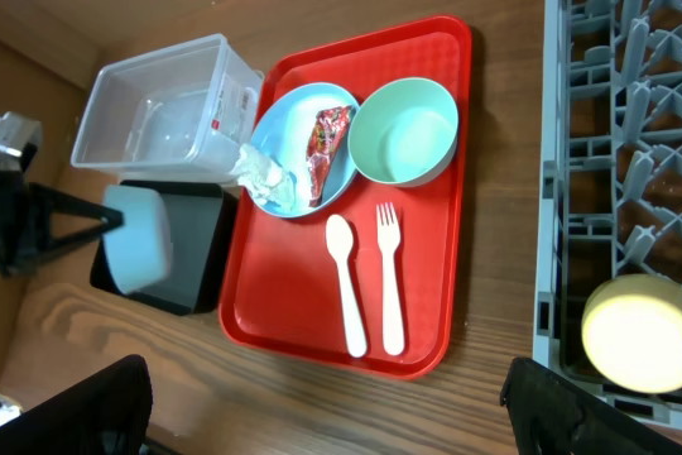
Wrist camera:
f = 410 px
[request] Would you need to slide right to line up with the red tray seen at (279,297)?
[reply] no
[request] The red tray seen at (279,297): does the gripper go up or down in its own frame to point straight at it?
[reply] To aim directly at the red tray seen at (279,297), the end effector must shift, in its own frame, down.
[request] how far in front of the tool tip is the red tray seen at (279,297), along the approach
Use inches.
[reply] Approx. 13.8 inches.
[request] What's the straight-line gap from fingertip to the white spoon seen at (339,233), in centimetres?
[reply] 37.9 centimetres.
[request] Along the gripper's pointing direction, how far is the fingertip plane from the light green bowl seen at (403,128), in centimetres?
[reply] Approx. 40.2 centimetres.
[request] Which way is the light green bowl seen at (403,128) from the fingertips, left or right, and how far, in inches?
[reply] Approximately 3.3 inches to the right.
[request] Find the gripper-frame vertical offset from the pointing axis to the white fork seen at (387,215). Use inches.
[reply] The gripper's vertical error to the white fork seen at (387,215), expressed in its own frame, is 4.1 inches down.
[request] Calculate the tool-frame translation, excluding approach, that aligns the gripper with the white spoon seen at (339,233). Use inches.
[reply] Move the gripper 0.4 inches to the right and 5.2 inches down.
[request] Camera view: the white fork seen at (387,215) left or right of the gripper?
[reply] Right for the white fork seen at (387,215).
